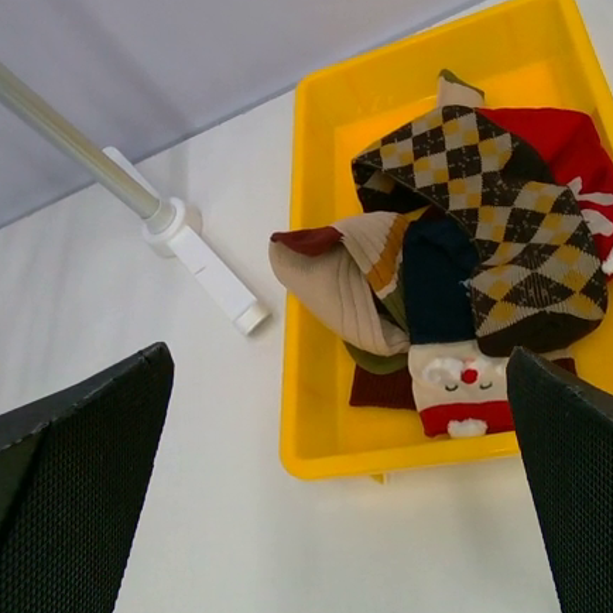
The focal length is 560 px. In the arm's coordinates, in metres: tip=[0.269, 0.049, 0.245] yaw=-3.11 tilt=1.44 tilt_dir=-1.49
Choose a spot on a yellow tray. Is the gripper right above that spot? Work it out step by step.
Yellow tray: at (523, 48)
Spot straight below the gripper: (500, 513)
Error right in the image ≈ 0.078 m
Error up in the image ≈ 0.376 m
Image right, in the arm's axes = (cos(yaw), sin(yaw)) = (cos(-3.11), sin(-3.11)) = (-1.000, -0.032)
Image up, in the arm's axes = (-sin(yaw), cos(yaw)) = (0.032, -1.000)
Move = error right × image right + error up × image up = 0.078 × (-1.000, -0.032) + 0.376 × (0.032, -1.000) = (-0.066, -0.378) m
New position = tip + move = (0.269, 0.049) + (-0.066, -0.378) = (0.203, -0.329) m
Distance to move = √((-0.066)² + (-0.378)²) = 0.384 m
Lined up (within 0.02 m)? 0.384 ≥ 0.02, so no
